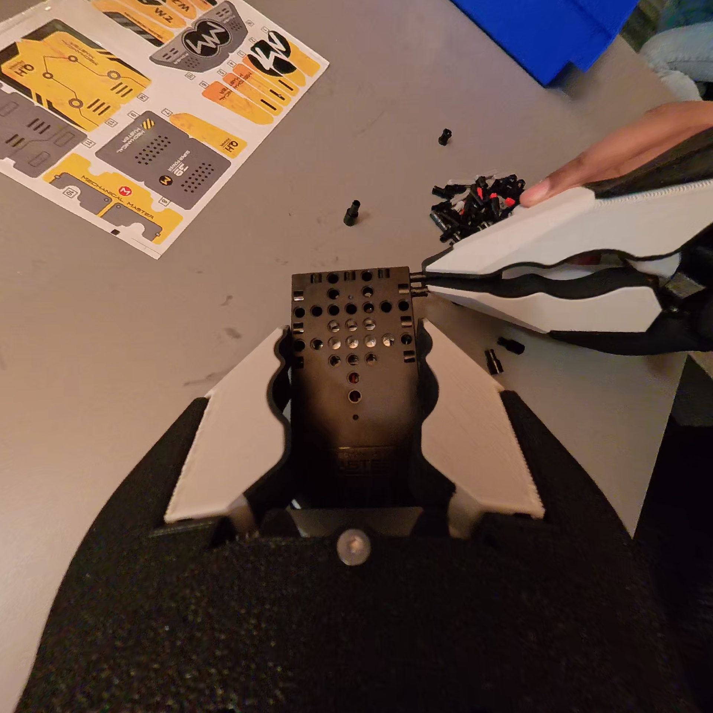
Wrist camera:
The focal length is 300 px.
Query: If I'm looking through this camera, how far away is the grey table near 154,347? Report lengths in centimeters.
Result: 13.9 centimeters
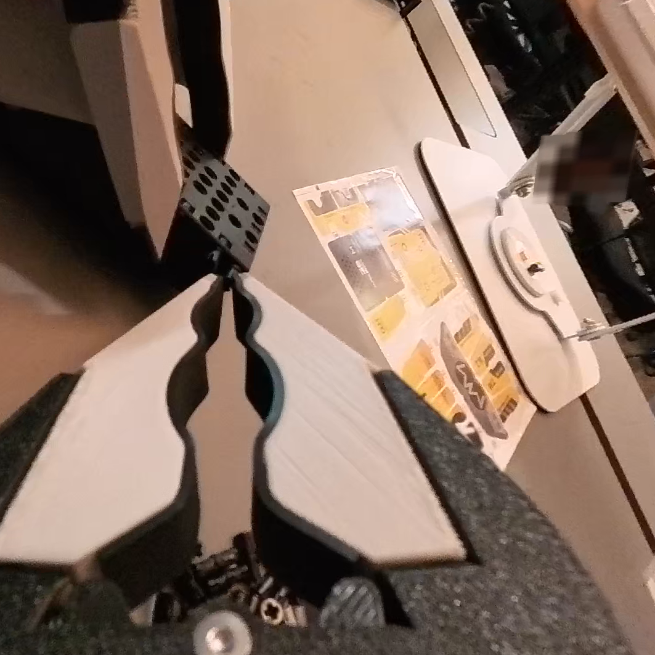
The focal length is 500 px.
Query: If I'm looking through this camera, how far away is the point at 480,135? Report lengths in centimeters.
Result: 52.9 centimeters
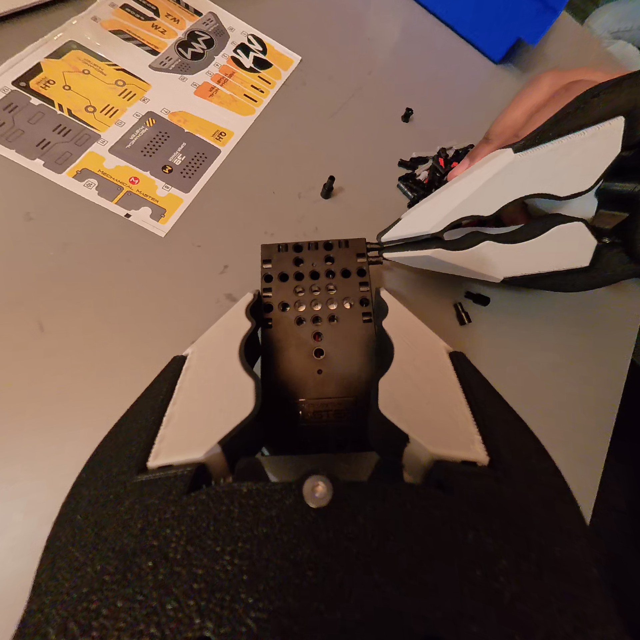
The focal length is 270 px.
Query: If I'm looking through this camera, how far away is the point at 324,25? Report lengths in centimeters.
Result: 23.6 centimeters
